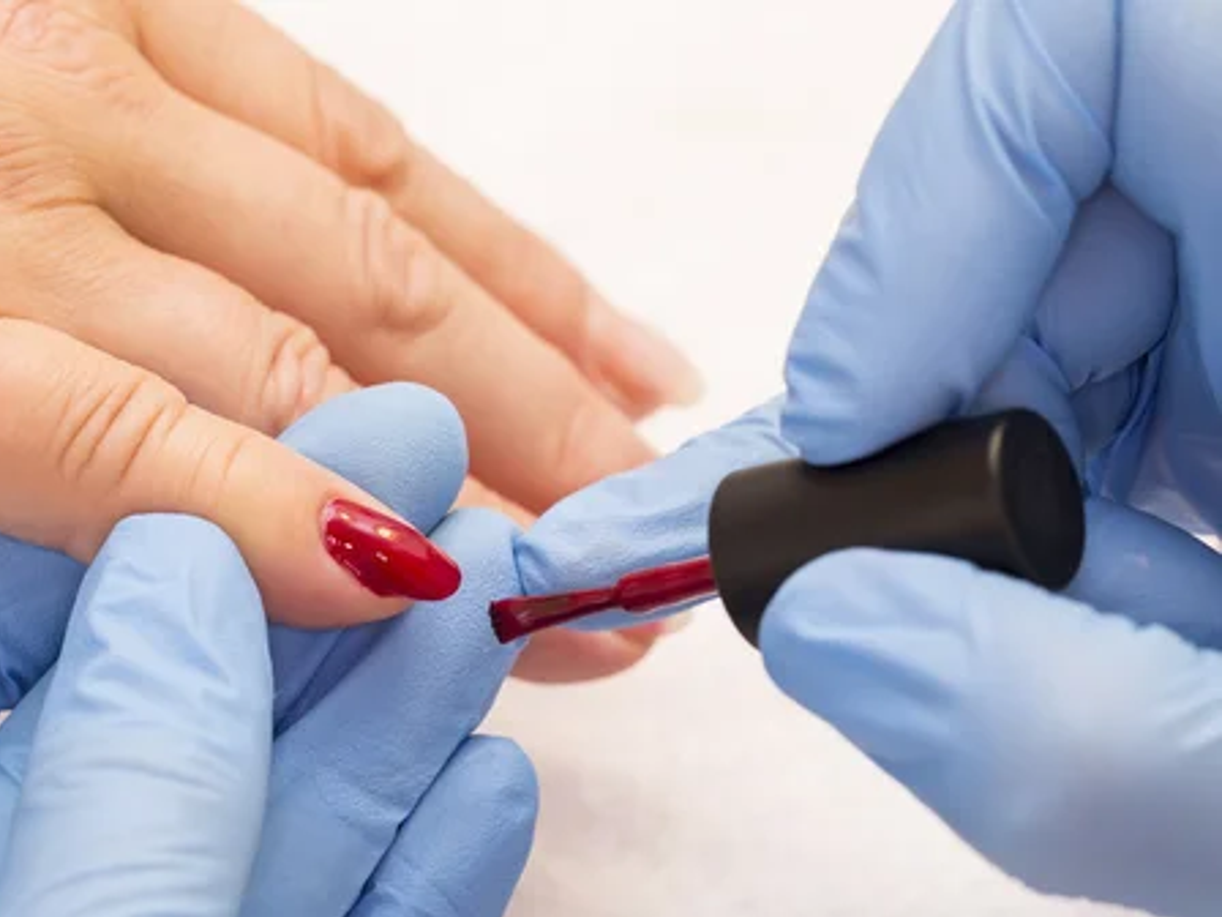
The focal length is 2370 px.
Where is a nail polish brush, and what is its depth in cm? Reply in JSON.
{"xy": [860, 508], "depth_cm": 23.1}
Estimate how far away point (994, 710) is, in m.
0.224
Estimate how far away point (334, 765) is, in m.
0.262
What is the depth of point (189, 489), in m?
0.261
